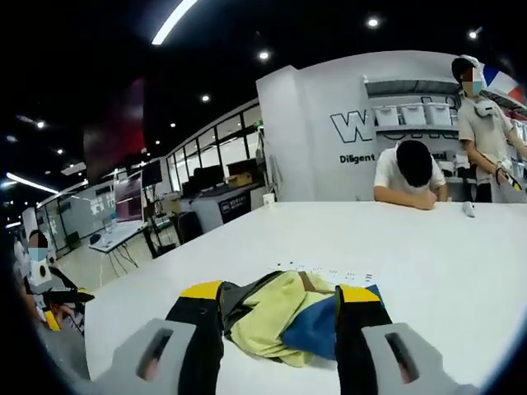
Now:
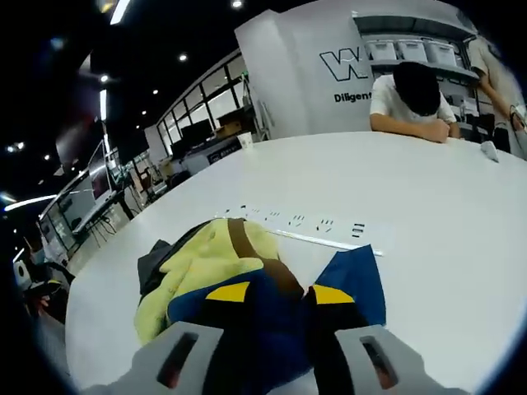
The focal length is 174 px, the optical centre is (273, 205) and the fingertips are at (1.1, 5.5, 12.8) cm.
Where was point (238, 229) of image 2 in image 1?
[305, 278]
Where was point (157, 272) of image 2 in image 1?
[240, 304]
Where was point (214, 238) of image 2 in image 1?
[292, 283]
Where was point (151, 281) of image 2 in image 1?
[235, 310]
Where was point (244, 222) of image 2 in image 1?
[306, 274]
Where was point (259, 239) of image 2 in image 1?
[319, 283]
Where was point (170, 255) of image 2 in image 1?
[252, 293]
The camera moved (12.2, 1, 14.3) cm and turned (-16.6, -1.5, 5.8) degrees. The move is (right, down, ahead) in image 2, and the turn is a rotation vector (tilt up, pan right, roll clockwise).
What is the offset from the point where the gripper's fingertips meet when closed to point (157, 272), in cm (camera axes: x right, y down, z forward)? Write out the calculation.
In image 1: (240, 304)
Lens distortion: too large to triangulate
Estimated depth ≈ 19.0 cm
Right of the camera ≈ -16.1 cm
Down from the camera ≈ 9.4 cm
From the fingertips = (right, down, depth) - fingertips = (-16.1, 9.4, 19.0) - (1.1, 5.5, 12.8) = (-17.2, 3.9, 6.2) cm
Would the fingertips close on that exact spot? no
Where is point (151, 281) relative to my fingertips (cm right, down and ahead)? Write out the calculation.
In image 1: (235, 310)
Lens distortion: too large to triangulate
Estimated depth ≈ 18.4 cm
Right of the camera ≈ -17.1 cm
Down from the camera ≈ 10.6 cm
From the fingertips = (right, down, depth) - fingertips = (-17.1, 10.6, 18.4) - (1.1, 5.5, 12.8) = (-18.2, 5.1, 5.6) cm
Would the fingertips close on that exact spot? no
